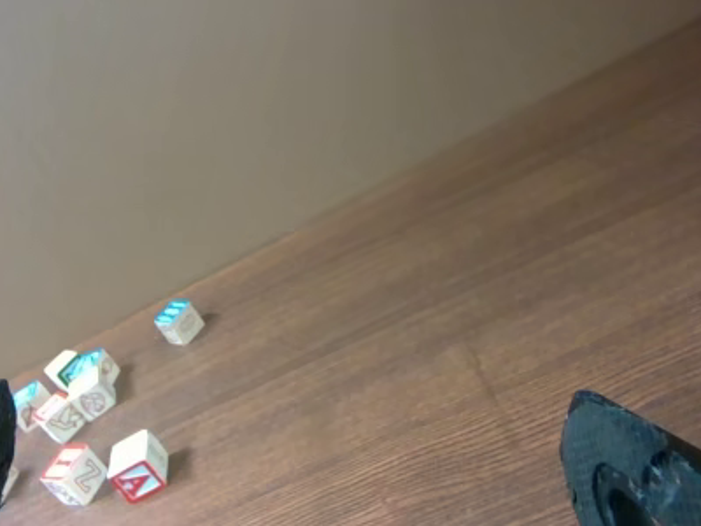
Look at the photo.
Input: For the blue-faced cube at (179, 323) to be kept by the crop, which half of the frame should be trimmed off, left or right?
Output: right
Input: Suppose the gripper picks items starting from the bottom of the frame and working up. Which of the blue-faced cube at (179, 323) or the red-faced cube at (141, 458) does it pick second?
Output: the blue-faced cube
Input: If you slide a card upward over the picture from the bottom, which of the red-faced cube at (141, 458) or the blue-faced cube at (179, 323) disappears sooner?
Output: the red-faced cube
Input: Pulling the red-faced cube at (141, 458) to centre it in the picture: is the trailing edge its left or right side?
Output: left
